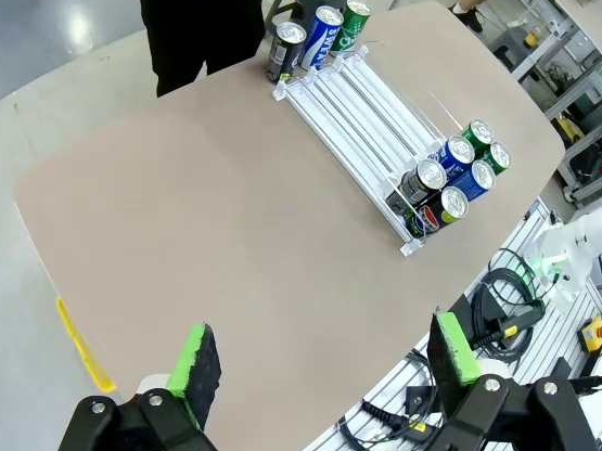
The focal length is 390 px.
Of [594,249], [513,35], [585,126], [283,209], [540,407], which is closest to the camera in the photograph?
[540,407]

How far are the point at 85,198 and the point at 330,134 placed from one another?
43.0 cm

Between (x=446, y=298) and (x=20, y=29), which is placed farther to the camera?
(x=20, y=29)

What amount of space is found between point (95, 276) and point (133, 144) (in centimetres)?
22.1

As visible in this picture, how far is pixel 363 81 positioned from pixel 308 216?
1.081 feet

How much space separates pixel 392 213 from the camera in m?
0.67

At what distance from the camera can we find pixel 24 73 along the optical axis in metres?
1.48

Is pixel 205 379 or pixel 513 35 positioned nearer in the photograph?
pixel 205 379

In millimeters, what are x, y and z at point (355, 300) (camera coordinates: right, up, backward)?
(85, -119, -608)

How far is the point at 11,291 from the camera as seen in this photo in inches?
46.75

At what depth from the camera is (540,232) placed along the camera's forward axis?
981mm

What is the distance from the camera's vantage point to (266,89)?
2.283 ft

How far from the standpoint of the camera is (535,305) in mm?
849

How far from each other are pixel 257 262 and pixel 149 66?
1.51 metres

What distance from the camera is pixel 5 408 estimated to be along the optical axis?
1.03 metres

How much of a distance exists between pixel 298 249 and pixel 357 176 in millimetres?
173

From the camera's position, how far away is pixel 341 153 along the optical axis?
68.4 centimetres

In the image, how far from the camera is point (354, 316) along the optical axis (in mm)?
599

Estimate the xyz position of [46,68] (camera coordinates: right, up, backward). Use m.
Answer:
(-1.236, 0.754, -1.520)

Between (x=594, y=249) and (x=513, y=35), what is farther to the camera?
(x=513, y=35)

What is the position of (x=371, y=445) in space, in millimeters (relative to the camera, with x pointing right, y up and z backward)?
(133, -413, -654)

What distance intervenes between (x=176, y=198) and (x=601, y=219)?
933mm

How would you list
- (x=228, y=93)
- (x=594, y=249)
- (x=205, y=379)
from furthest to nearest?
(x=594, y=249)
(x=228, y=93)
(x=205, y=379)
